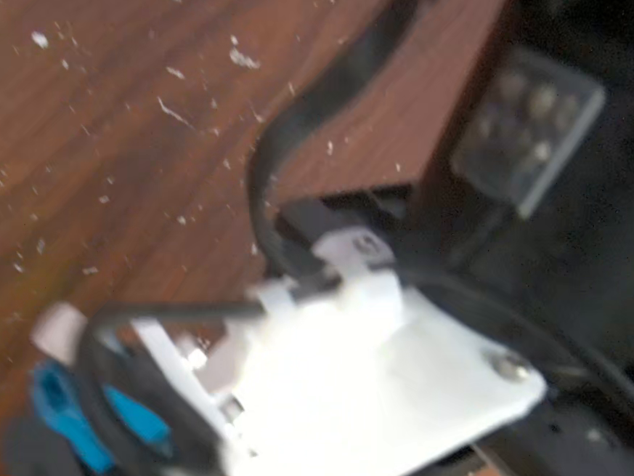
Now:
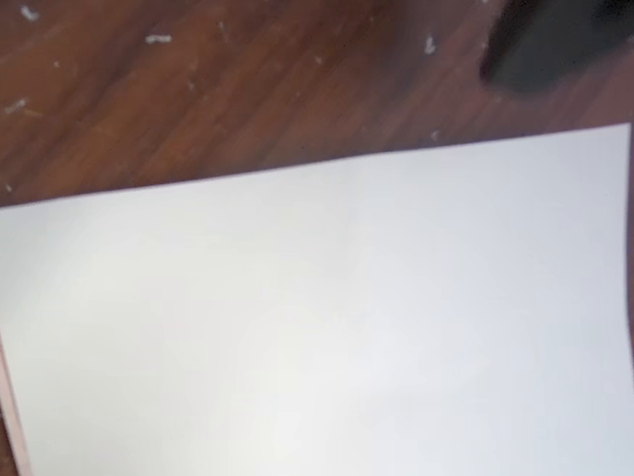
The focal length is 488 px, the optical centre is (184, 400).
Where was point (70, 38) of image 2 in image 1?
[40, 277]
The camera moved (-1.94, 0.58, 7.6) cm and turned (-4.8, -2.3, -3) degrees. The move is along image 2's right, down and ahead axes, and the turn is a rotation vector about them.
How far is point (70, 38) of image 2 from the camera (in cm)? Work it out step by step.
Same point in image 1: (40, 277)
Lens distortion: small, but non-square pixels can throw off triangulation
Estimated depth ≈ 8.8 cm
